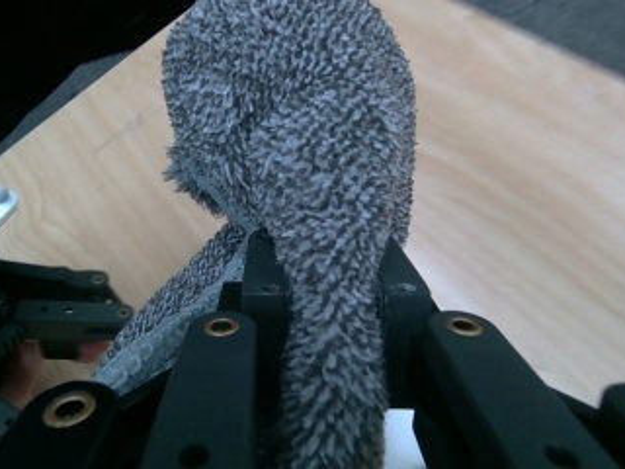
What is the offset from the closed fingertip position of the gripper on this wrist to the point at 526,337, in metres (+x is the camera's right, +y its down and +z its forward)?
(0.113, 0.046, 0.122)

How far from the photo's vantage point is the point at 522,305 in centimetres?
24.1

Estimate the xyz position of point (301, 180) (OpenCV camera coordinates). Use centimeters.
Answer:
(-0.2, -1.1, 8.7)

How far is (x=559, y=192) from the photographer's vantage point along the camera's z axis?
0.265 m

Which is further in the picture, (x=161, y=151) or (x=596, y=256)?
(x=161, y=151)

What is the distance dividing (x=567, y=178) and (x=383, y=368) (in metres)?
0.243

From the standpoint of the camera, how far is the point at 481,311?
0.242 m

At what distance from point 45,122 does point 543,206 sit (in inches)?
15.37

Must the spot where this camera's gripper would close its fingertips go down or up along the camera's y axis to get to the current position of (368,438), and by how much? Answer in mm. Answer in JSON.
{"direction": "down", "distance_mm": 27}

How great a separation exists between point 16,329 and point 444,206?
0.787 ft

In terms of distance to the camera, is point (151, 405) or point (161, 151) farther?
point (161, 151)

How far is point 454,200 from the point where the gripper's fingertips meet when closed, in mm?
184

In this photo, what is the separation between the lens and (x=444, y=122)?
0.977 feet

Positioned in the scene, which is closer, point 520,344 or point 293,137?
point 293,137

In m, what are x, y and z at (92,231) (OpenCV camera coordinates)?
(-0.162, -0.002, 0.300)

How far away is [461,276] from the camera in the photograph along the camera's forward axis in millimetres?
252

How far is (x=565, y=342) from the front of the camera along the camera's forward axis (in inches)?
9.09

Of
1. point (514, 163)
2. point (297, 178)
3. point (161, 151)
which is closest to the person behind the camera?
point (297, 178)

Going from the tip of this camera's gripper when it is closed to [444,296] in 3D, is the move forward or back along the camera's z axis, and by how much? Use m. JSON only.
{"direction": "forward", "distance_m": 0.136}

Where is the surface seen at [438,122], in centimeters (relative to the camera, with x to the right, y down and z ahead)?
(8.6, -7.7, 29.8)

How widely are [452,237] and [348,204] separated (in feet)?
0.633

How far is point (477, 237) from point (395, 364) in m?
0.199

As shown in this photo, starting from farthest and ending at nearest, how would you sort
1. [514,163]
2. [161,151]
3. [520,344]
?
[161,151], [514,163], [520,344]

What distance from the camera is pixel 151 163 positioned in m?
0.318

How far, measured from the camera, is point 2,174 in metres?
0.336

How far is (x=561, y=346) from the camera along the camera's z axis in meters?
0.230

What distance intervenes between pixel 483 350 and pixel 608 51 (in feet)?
4.357
